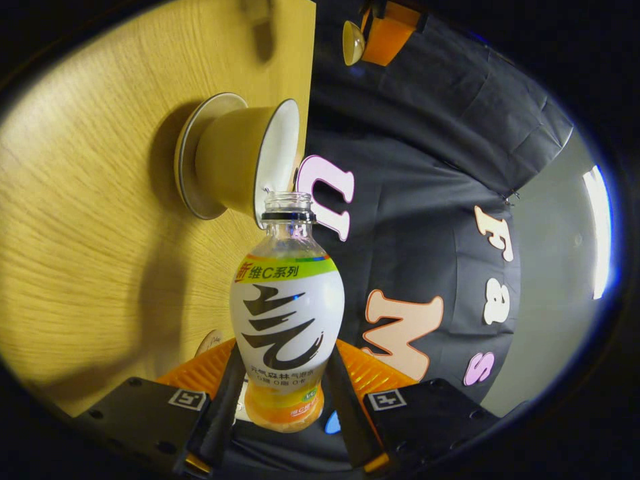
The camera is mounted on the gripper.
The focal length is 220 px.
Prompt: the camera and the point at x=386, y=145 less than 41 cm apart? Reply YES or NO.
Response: NO

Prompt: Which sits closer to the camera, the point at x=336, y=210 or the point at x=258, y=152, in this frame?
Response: the point at x=258, y=152

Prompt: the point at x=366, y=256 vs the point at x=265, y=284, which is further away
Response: the point at x=366, y=256

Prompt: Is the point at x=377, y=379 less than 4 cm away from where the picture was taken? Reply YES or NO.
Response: NO

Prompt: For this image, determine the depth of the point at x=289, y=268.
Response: 10.0 cm

